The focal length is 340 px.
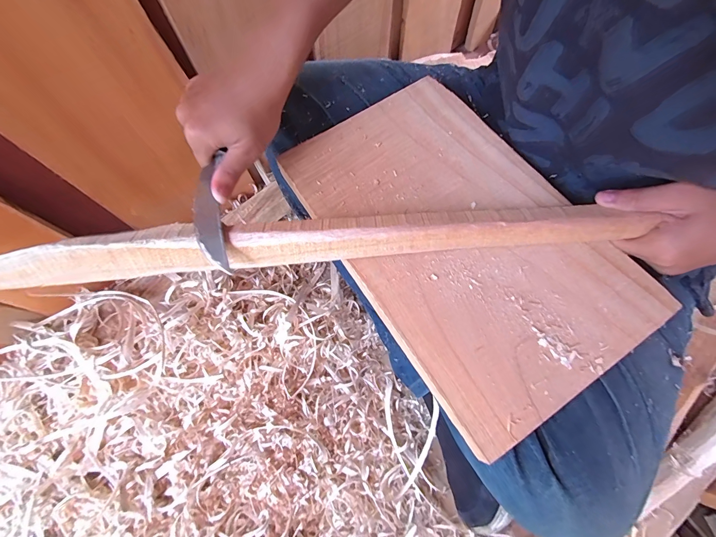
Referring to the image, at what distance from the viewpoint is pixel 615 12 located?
0.665 feet

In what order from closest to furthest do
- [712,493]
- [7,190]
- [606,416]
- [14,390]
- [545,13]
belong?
[545,13], [606,416], [7,190], [712,493], [14,390]

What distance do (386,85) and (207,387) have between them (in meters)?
0.439

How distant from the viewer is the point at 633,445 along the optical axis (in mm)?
255

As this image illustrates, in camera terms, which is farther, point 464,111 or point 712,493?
point 712,493

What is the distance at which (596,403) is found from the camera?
27.3 cm

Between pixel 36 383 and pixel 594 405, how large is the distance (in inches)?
25.15

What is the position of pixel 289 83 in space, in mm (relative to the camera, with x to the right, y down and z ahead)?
(-59, -160, 292)

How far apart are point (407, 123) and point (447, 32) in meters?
0.379

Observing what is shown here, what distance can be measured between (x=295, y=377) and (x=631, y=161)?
1.361 ft

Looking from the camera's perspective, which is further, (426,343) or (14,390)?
(14,390)

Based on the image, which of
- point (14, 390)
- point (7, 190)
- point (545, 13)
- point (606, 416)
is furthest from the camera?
point (14, 390)

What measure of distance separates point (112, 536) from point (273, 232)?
0.397 m

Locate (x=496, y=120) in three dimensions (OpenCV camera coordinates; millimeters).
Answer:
(158, -168, 385)

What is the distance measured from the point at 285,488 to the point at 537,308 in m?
0.348

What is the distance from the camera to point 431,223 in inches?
10.94

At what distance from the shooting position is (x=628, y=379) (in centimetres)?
28.1

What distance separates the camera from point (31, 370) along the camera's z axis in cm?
45.2

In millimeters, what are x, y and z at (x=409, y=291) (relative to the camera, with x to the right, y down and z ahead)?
(44, 20, 291)

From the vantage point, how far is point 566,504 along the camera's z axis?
9.39 inches

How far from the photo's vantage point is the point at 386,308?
0.938 ft

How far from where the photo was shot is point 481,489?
34.4 centimetres
